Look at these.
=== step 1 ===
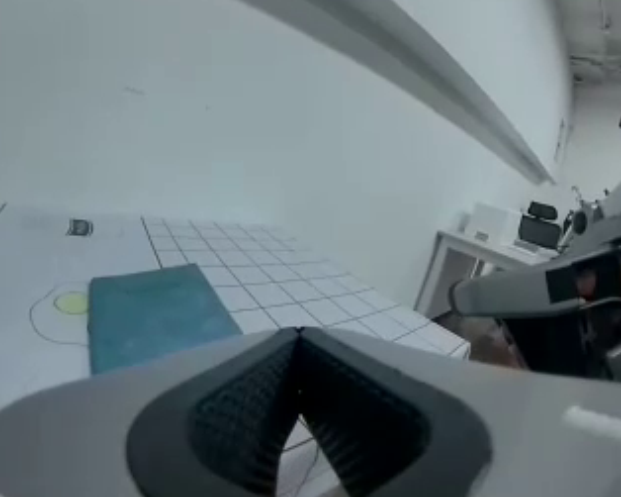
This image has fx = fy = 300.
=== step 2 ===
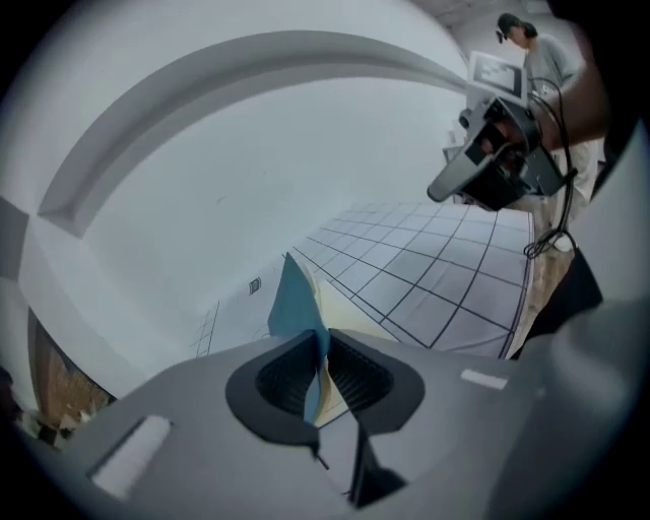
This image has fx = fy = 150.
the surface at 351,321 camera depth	21cm
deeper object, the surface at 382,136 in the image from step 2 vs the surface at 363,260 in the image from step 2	the surface at 382,136 in the image from step 2
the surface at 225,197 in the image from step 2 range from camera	43cm
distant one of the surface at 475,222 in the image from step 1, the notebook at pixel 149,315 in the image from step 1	the surface at 475,222 in the image from step 1
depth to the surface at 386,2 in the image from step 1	64cm
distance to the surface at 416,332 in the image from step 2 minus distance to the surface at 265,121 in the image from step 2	-24cm
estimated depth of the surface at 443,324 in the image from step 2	15cm
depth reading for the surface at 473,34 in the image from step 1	96cm
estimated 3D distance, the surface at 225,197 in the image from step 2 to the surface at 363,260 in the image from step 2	46cm
